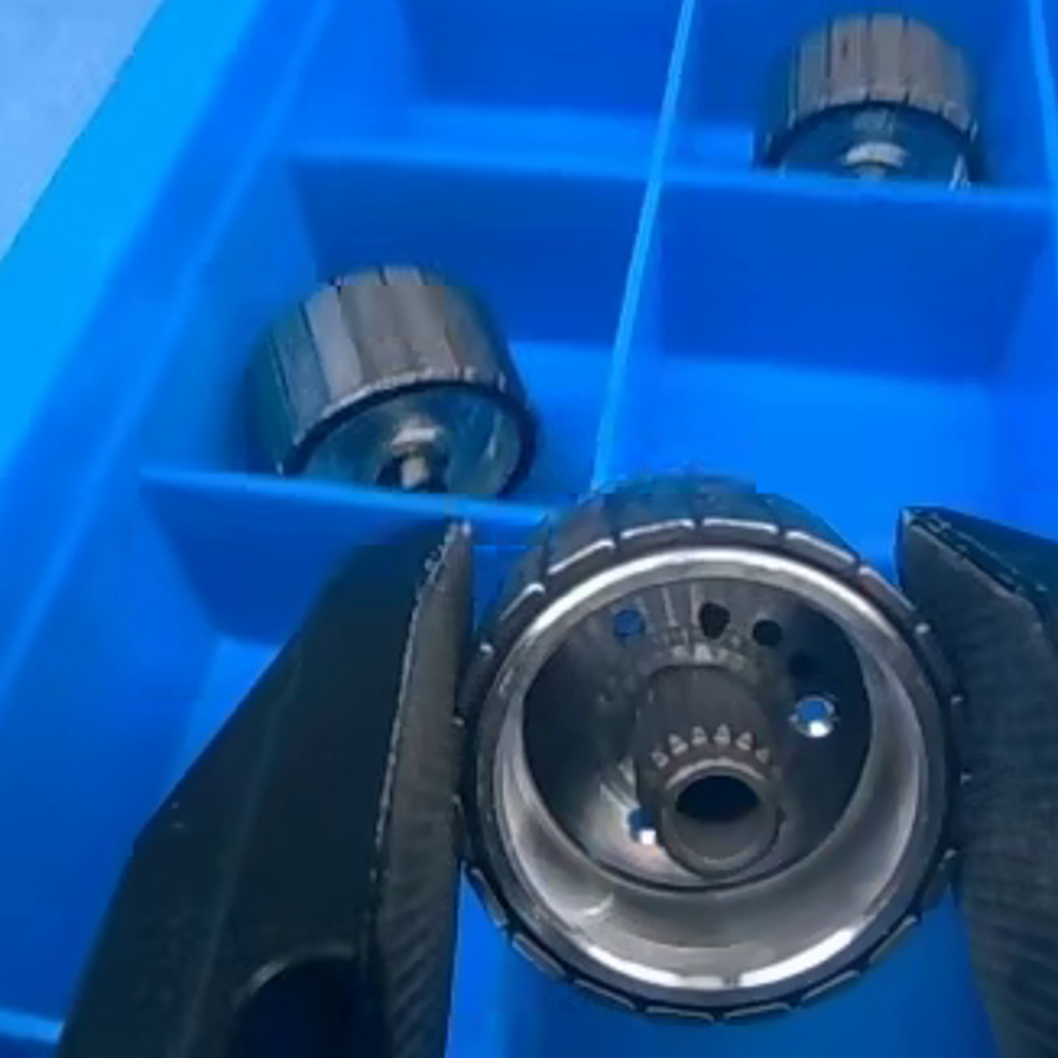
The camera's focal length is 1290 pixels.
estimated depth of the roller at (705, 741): 0.087 meters.
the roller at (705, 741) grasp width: 0.033 meters.
